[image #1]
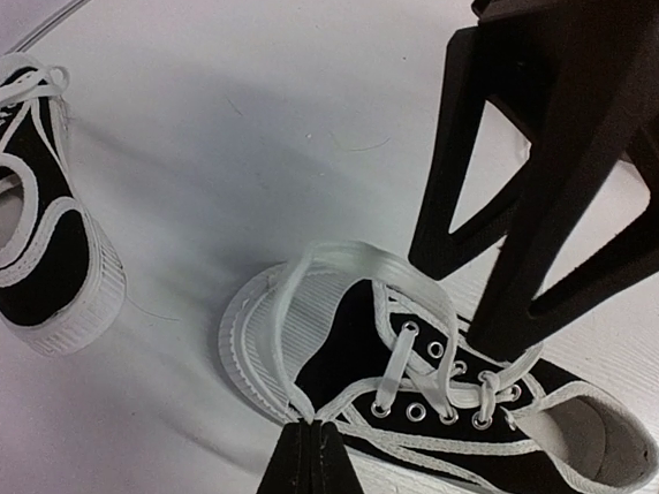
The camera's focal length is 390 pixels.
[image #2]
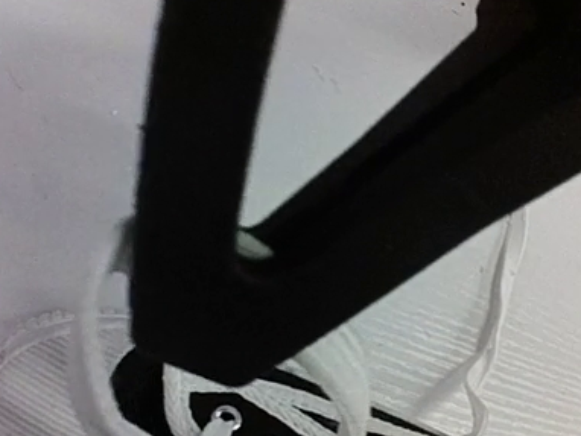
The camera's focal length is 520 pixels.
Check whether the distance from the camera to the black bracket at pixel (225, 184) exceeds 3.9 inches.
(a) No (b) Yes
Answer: (a)
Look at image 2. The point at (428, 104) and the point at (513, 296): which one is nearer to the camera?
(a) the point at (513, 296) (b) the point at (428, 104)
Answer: (b)
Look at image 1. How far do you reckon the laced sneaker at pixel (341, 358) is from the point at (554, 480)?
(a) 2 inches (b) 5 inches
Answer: (b)
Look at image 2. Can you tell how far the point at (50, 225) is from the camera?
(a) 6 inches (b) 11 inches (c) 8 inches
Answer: (c)
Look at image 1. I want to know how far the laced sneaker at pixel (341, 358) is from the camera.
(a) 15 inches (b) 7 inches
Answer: (b)
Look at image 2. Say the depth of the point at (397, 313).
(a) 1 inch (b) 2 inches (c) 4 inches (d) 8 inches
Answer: (d)
